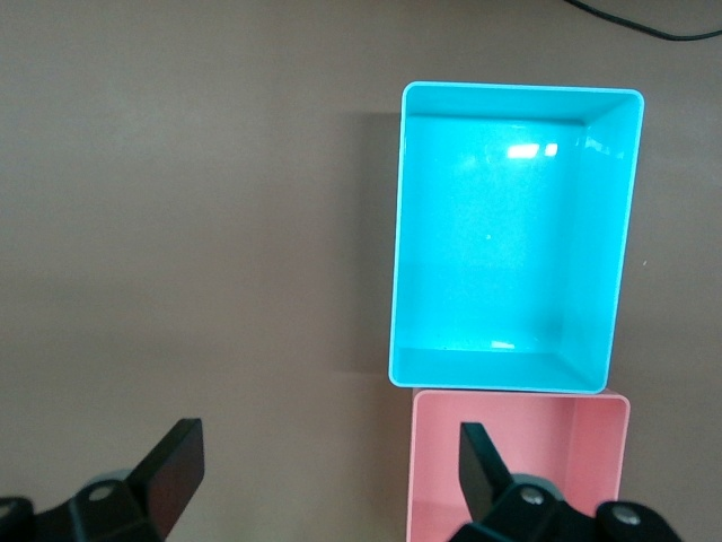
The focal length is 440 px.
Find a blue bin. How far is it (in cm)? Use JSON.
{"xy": [517, 174], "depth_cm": 54.4}
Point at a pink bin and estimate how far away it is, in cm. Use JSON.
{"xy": [557, 437], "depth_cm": 59.4}
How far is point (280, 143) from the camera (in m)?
0.544
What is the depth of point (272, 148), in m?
0.545
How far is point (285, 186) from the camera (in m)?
0.552
